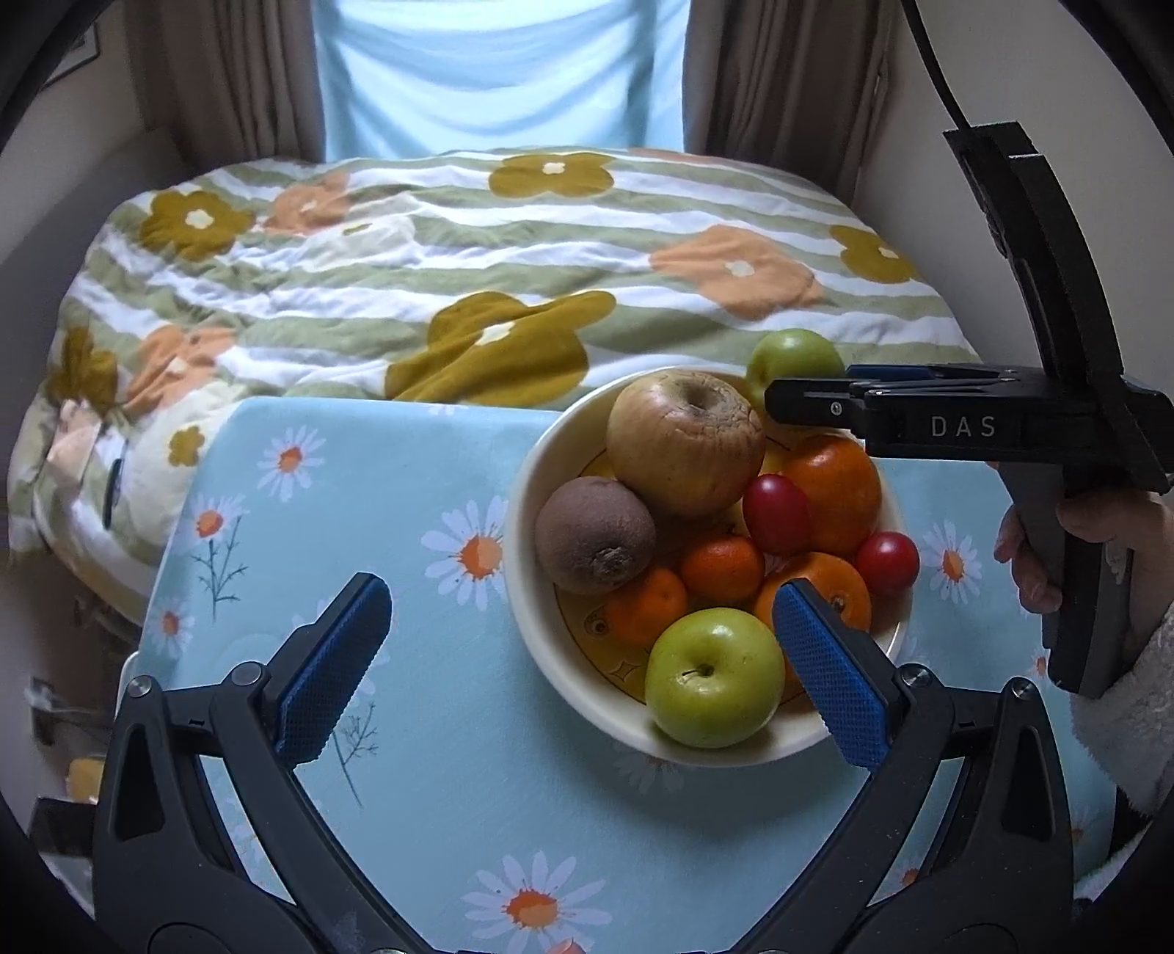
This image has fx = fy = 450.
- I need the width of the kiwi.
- My estimate is 4.8cm.
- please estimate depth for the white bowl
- Depth: 22.6cm.
